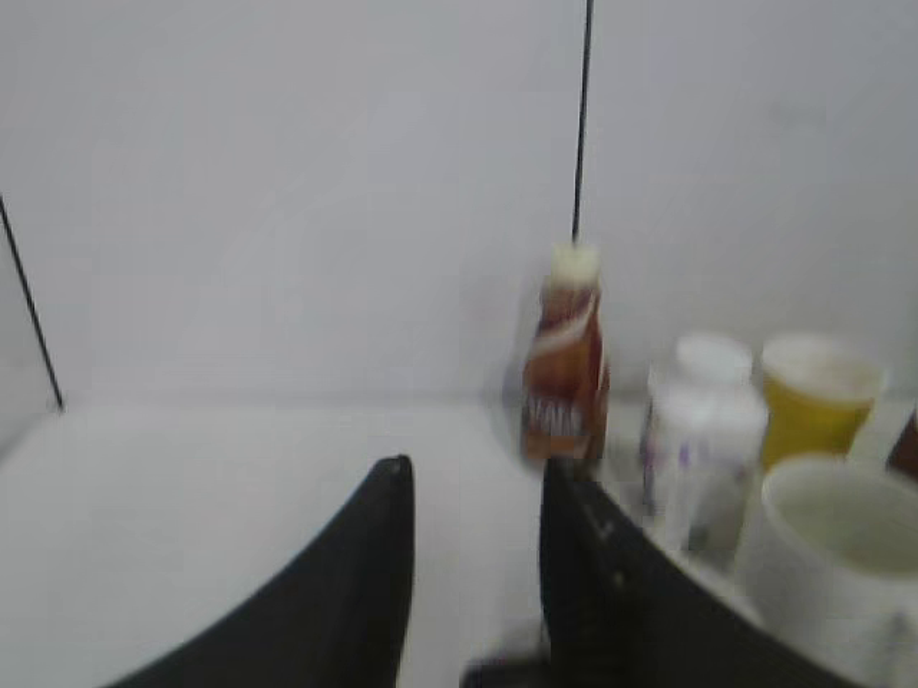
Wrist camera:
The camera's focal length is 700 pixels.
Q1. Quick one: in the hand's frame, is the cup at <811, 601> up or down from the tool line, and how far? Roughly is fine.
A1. Shift 14cm down.

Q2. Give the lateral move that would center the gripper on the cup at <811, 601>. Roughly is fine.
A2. Just about 14cm to the right.

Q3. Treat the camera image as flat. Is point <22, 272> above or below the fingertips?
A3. In the camera image, point <22, 272> is above the fingertips.

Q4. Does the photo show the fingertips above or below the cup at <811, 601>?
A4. In the photo, the fingertips are above the cup at <811, 601>.

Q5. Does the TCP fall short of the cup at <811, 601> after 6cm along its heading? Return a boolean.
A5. True

